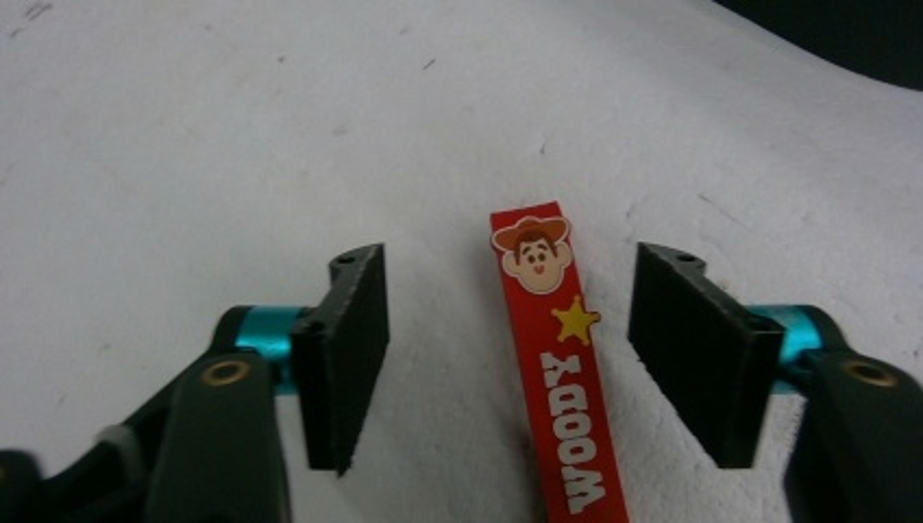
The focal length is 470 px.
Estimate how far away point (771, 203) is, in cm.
12.2
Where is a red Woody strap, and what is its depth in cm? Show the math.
Position in the image: (551, 321)
Opposite edges: (521, 375), (596, 360)
Size in the image = √((596 − 521)² + (375 − 360)²) = 76 px
Real size ≈ 1.6 cm
Distance = focal length × real size ÷ size in the image = 470 × 1.6 ÷ 76 = 9.9 cm
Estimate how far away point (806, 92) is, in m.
0.132
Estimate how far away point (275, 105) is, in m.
0.133
